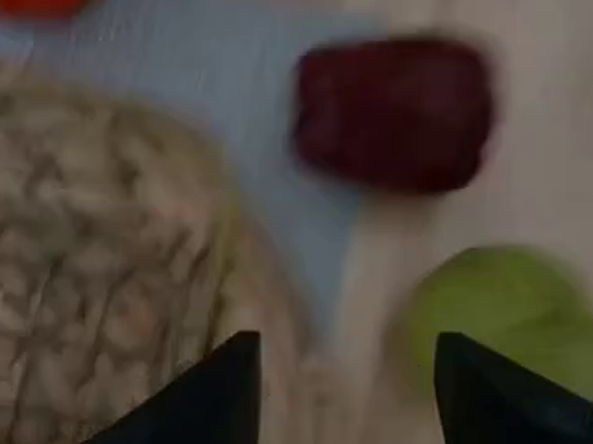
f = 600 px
With the photo rotated by one half turn, is the dark plum to the right or left of the green pear?
A) right
B) left
A)

If a scanner read the photo column by column starting from the left, which would it reach first: the green pear or the dark plum?
A) the dark plum
B) the green pear
A)

If this photo were turned upside down, which would then appear higher in it: the green pear or the dark plum?
A) the green pear
B) the dark plum
A)

